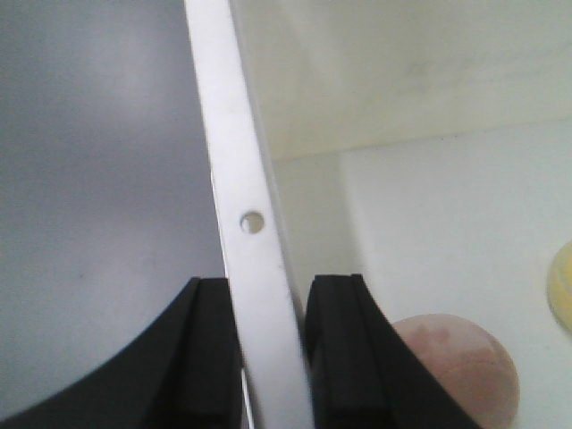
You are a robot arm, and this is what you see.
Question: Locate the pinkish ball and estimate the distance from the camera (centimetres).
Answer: 461,363, 26.9 cm

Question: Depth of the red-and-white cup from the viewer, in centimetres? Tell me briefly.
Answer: The camera can't see the red-and-white cup from here.

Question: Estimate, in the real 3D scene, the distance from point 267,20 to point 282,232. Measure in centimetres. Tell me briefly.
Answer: My estimate is 14.3 cm.

